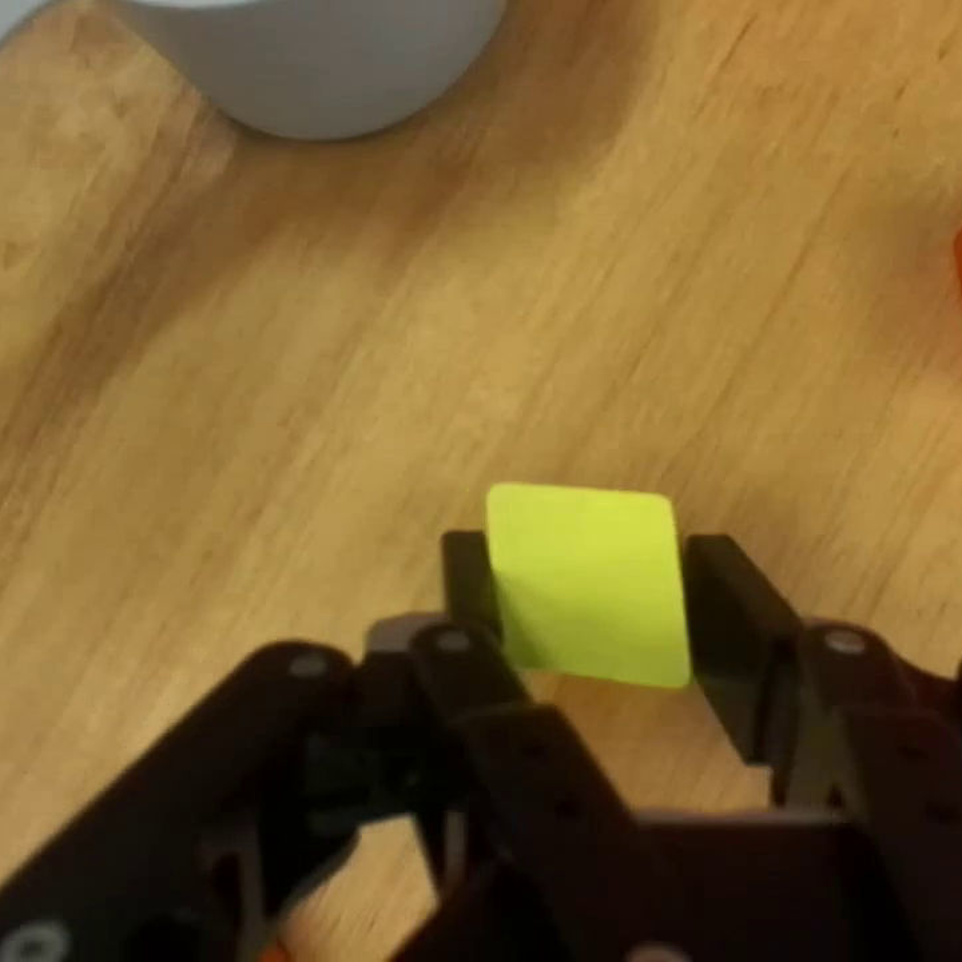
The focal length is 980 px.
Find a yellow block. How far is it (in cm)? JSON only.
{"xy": [580, 543], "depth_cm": 15.4}
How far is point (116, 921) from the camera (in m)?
0.081
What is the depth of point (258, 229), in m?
0.208
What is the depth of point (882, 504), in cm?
17.2
